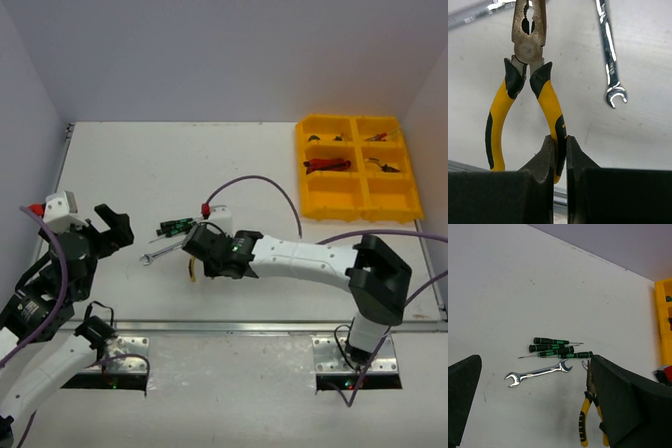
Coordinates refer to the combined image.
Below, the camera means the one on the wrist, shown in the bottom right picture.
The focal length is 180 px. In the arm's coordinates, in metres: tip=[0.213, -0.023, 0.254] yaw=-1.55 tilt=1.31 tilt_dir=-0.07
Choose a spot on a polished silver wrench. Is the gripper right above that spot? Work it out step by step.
Polished silver wrench: pixel (537, 373)
Spot straight below the gripper: (500, 395)
Gap right in the image ≈ 0.082 m
Gap up in the image ≈ 0.052 m
Image right, in the arm's axes = (cos(yaw), sin(yaw)) = (cos(-1.55), sin(-1.55)) = (0.021, -1.000)
Image up, in the arm's axes = (-sin(yaw), cos(yaw)) = (1.000, 0.021)
Move = gap right × image right + gap up × image up = 0.082 × (0.021, -1.000) + 0.052 × (1.000, 0.021) = (0.054, -0.081) m
New position = tip + move = (0.213, -0.023) + (0.054, -0.081) = (0.267, -0.104) m
Length of the move = √(0.054² + (-0.081)²) = 0.097 m
Lined up (within 0.02 m)? 0.097 ≥ 0.02, so no
